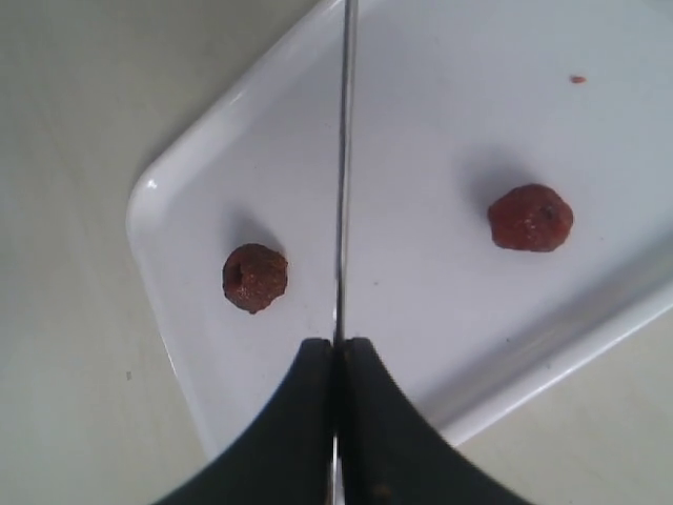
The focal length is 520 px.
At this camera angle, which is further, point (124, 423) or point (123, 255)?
point (123, 255)

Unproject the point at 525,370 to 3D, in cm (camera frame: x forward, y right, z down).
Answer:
(18.2, 6.7, 4.8)

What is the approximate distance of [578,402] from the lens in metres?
0.175

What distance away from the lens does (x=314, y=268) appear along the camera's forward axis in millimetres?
234

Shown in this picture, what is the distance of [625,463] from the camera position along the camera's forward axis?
0.543 ft

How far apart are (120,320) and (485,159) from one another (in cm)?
20.9

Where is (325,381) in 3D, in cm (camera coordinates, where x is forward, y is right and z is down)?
(9.4, -0.2, 2.7)

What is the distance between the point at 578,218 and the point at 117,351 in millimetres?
236

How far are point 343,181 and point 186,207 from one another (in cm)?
9.5

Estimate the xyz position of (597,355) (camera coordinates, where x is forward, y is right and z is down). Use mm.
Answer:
(172, 87, 40)

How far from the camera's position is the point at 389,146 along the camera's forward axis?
22.9cm

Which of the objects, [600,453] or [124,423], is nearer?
[600,453]

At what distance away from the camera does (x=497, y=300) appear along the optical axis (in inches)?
7.62

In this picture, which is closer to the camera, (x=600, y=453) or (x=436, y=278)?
(x=600, y=453)

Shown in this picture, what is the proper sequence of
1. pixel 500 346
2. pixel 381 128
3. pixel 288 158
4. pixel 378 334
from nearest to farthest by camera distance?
pixel 500 346 < pixel 378 334 < pixel 381 128 < pixel 288 158

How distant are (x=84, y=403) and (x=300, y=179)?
172mm

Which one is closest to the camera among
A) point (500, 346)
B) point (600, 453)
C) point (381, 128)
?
point (600, 453)

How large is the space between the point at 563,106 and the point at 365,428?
163 mm

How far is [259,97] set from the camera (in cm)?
26.9

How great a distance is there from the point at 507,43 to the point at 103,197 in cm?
24.0

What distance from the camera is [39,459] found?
292mm

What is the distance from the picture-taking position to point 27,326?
0.323m

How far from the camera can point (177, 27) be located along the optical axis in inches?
12.48
